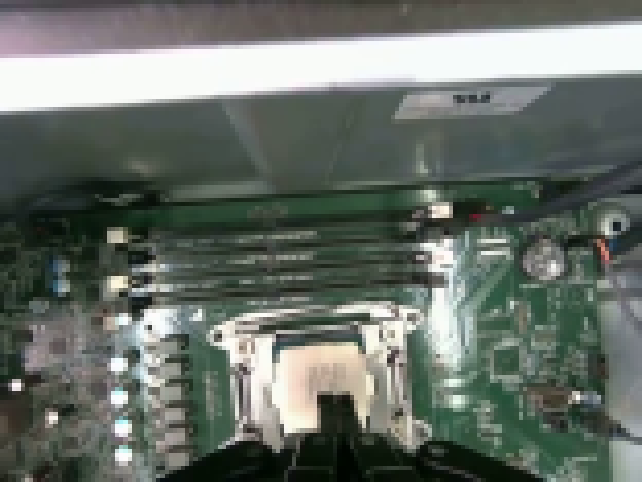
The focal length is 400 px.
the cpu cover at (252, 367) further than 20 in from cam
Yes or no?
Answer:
No.
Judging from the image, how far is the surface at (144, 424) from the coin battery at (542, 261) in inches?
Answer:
8.1
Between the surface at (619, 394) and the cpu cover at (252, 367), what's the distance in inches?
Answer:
7.7
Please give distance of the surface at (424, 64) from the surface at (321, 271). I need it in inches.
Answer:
5.9
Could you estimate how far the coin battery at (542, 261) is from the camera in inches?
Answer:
7.5
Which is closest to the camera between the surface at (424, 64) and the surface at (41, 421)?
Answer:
surface at (424, 64)
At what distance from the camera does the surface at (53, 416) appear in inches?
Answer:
6.8
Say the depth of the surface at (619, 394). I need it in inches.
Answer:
8.3
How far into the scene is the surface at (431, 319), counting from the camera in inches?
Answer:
7.6
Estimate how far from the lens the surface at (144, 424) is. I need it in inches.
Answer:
7.3
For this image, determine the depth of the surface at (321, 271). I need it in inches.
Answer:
7.5
